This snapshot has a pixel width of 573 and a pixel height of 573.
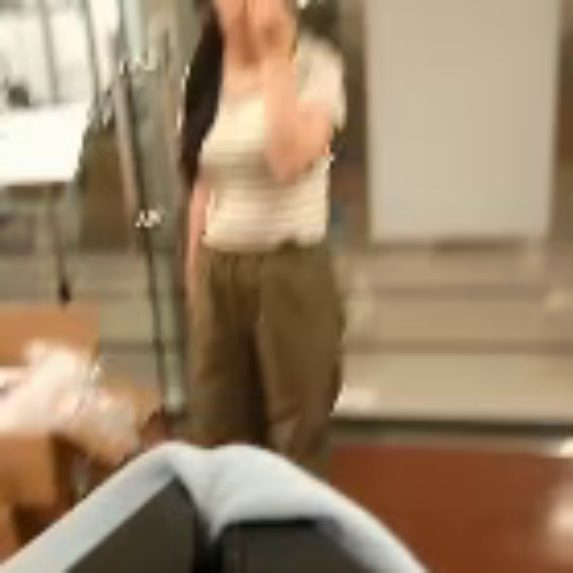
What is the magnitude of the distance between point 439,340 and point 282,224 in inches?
39.65

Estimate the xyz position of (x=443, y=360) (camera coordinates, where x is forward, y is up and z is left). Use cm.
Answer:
(271.6, -21.1, -44.0)

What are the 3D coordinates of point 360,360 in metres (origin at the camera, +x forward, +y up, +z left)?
(2.768, -0.216, -0.214)

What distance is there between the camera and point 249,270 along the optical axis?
1.90 m

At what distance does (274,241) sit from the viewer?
1.86 metres

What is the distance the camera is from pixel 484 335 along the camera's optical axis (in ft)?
8.81

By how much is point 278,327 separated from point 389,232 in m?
0.89

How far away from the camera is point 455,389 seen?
271.2 centimetres

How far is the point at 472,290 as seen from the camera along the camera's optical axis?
2681 millimetres

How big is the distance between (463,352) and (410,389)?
7.23 inches

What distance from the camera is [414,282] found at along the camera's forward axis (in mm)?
2715

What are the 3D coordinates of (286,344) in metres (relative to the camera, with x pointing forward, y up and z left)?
(1.916, -0.117, 0.001)

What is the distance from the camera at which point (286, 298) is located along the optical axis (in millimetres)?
1888

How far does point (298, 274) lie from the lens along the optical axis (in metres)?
1.88

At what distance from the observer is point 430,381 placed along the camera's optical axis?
272.5 cm
